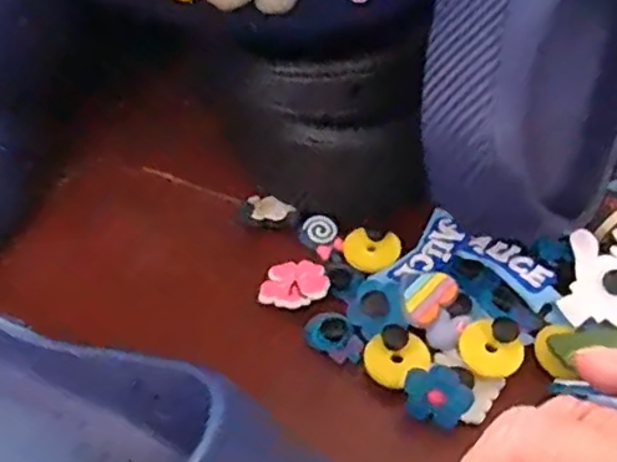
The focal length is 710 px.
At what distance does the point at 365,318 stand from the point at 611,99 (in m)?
0.135

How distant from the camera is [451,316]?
282 millimetres

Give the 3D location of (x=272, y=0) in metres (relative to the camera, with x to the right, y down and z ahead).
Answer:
(-0.014, -0.090, 0.284)

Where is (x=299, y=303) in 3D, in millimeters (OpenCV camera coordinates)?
(-3, 29, 287)

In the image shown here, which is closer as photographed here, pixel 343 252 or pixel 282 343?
pixel 282 343

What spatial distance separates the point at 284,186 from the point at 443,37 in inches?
3.90

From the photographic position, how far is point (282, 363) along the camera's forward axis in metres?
0.280

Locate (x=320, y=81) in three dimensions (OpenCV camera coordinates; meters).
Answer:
(0.006, -0.065, 0.313)

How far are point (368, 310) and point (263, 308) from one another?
4.2 cm

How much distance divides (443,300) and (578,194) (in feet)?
0.247

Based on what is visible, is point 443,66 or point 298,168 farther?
point 298,168

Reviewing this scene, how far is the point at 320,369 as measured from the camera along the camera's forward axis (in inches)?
10.92

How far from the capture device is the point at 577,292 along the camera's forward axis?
0.932ft

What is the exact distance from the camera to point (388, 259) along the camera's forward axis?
1.009 ft

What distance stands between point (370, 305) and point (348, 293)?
1.2 centimetres

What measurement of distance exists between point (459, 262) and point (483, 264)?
0.033 feet

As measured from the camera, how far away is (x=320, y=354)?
27.9 centimetres

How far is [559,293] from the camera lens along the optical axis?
28.7cm

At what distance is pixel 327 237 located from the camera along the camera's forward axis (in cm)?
31.8

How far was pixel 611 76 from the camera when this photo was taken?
284mm

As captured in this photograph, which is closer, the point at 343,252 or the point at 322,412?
the point at 322,412
